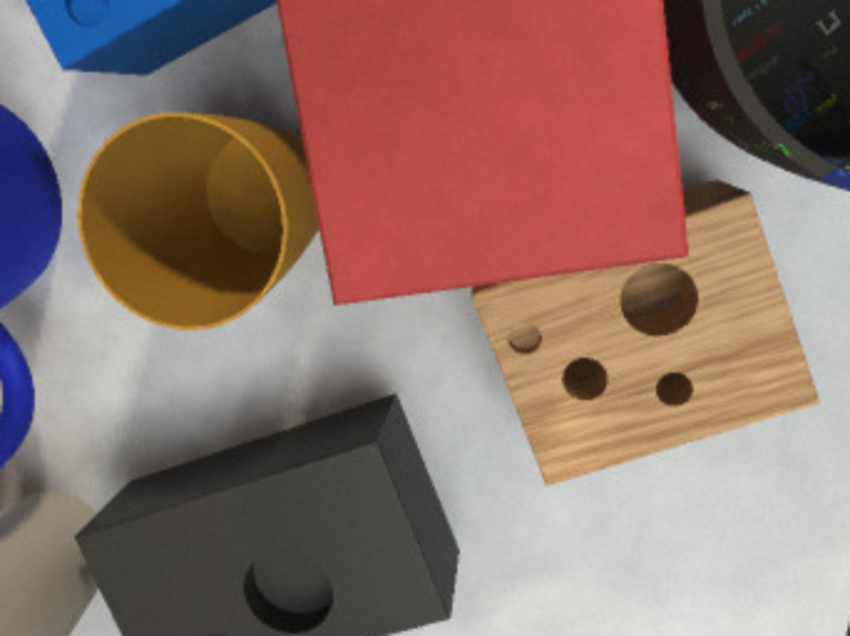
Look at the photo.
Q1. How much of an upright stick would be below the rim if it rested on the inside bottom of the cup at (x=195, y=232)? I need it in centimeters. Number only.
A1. 7

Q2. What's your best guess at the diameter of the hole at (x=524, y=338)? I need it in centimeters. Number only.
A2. 1

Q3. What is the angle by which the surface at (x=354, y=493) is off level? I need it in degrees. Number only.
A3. 0

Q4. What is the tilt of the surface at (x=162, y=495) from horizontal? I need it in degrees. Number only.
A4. 90

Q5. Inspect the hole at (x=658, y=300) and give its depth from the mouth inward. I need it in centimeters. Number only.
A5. 2

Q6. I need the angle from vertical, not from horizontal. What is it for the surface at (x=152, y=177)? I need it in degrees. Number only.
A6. 5

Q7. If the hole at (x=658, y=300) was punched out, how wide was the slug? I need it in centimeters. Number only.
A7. 2

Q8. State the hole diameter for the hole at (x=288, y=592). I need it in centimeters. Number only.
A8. 3

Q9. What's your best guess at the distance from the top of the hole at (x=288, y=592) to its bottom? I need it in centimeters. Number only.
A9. 1

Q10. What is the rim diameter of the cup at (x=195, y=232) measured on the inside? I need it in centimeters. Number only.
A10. 5

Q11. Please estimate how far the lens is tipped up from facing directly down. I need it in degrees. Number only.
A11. 15

